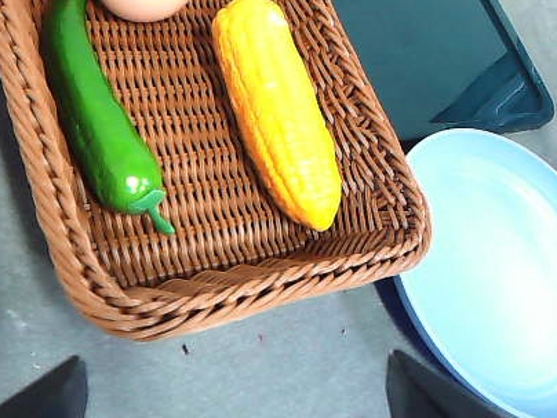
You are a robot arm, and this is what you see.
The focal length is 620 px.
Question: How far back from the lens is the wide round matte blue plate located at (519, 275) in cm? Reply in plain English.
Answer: The image puts the wide round matte blue plate located at (519, 275) at a depth of 45 centimeters.

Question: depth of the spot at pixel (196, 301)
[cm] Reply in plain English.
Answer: Seen from the camera, the spot at pixel (196, 301) lies at a depth of 25 centimeters.

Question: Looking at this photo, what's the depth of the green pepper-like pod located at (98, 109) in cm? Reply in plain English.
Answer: From the look of it, the green pepper-like pod located at (98, 109) is 30 centimeters from the camera.

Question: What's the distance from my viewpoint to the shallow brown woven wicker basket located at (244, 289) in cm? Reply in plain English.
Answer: The shallow brown woven wicker basket located at (244, 289) has a depth from the camera of 26 centimeters.

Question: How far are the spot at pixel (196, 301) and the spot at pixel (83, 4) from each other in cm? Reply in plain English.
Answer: The spot at pixel (196, 301) and the spot at pixel (83, 4) sit about 19 centimeters from each other.

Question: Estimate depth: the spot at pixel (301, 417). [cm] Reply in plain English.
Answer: From the viewpoint of this photo, the spot at pixel (301, 417) is 32 centimeters away.

